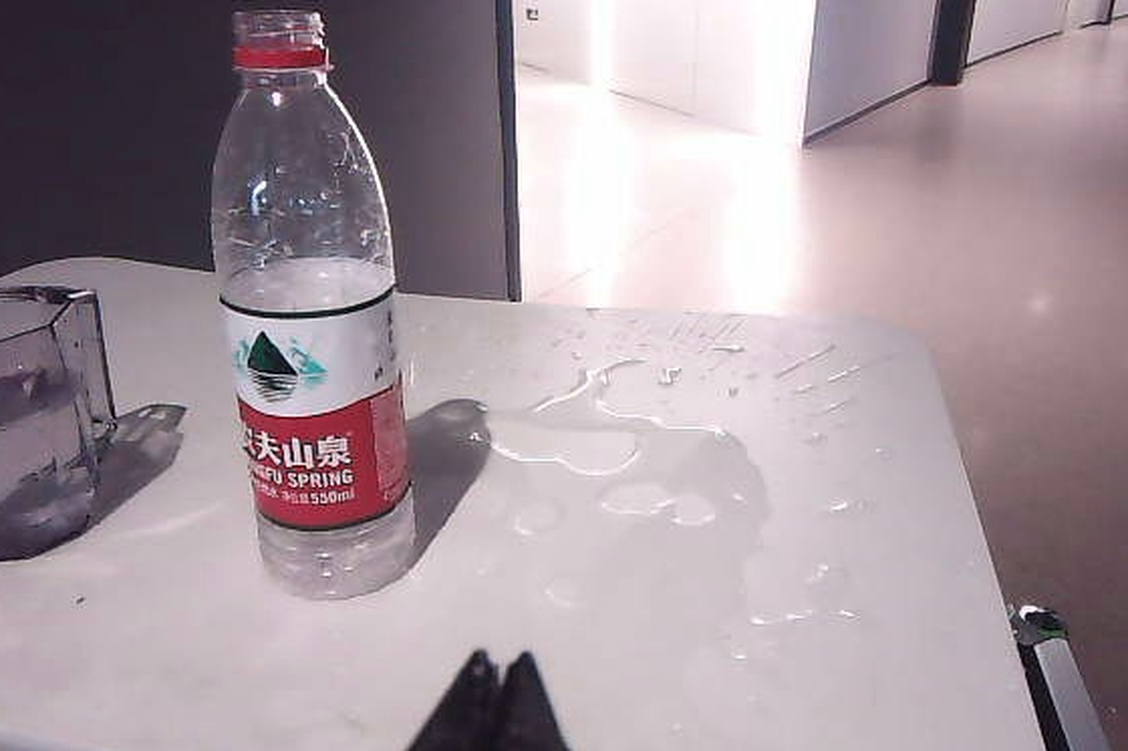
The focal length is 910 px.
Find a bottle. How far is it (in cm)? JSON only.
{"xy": [297, 210], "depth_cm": 31.9}
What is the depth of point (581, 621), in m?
0.37
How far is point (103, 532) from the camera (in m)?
0.43
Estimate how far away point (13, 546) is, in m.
0.40
